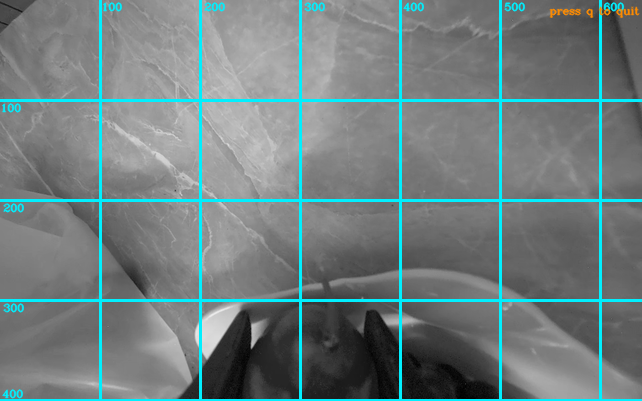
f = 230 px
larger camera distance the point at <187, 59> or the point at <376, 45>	the point at <187, 59>
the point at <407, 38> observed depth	0.120 meters
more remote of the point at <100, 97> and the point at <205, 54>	the point at <100, 97>
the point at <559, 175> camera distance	0.103 meters
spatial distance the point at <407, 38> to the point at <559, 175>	0.096 meters
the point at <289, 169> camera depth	0.149 meters
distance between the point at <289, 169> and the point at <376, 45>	0.084 meters
